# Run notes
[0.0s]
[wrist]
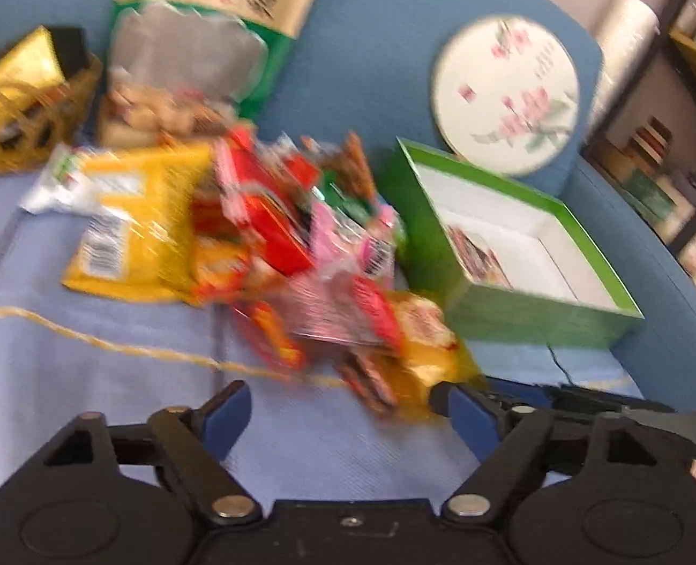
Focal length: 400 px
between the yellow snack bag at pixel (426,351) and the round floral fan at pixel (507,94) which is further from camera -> the round floral fan
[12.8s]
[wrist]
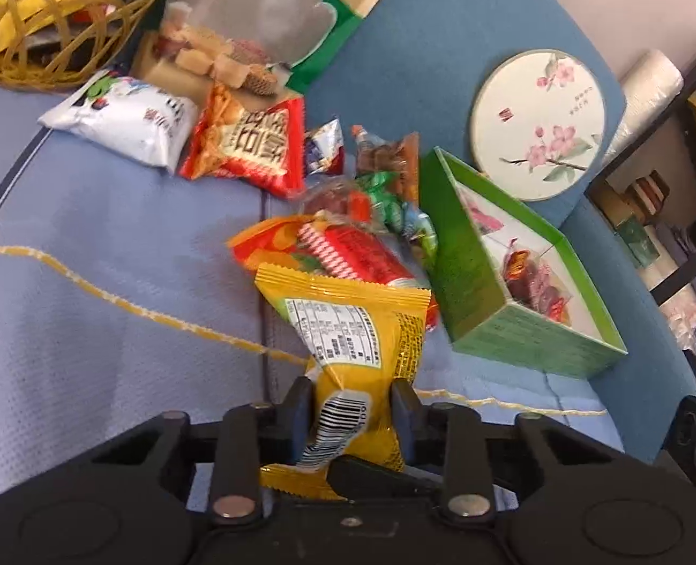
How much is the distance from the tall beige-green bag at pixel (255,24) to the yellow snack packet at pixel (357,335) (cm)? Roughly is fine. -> 25cm
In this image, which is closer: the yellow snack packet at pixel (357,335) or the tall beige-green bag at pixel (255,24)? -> the yellow snack packet
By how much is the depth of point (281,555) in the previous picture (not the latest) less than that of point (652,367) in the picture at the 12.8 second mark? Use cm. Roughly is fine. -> 33cm
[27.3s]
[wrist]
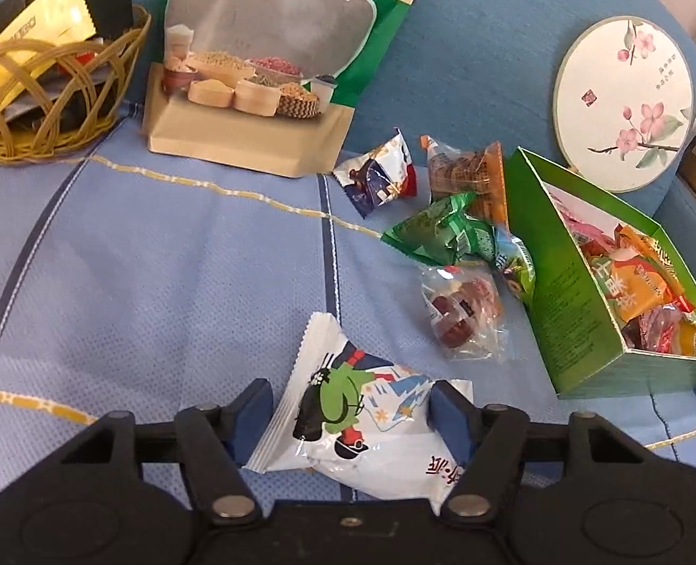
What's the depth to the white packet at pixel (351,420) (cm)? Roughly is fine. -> 13cm
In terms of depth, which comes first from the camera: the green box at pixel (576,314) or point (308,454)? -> point (308,454)
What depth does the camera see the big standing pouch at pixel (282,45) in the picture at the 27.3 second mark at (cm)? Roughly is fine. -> 21cm
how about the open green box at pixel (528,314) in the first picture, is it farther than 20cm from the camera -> yes
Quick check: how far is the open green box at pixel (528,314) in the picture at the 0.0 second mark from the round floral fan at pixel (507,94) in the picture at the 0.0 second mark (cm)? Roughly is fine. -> 26cm
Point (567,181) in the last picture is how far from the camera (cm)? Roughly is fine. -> 34cm
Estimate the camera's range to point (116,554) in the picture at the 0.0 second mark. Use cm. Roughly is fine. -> 4cm
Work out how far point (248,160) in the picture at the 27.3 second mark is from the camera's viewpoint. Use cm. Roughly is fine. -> 24cm
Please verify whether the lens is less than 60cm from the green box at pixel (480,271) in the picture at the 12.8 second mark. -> yes
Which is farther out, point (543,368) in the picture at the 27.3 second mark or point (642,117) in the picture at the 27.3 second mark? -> point (642,117) in the picture at the 27.3 second mark
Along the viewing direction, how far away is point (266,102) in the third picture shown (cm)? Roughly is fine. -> 22cm
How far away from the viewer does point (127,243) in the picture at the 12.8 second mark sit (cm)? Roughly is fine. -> 18cm
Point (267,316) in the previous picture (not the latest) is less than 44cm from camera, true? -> yes
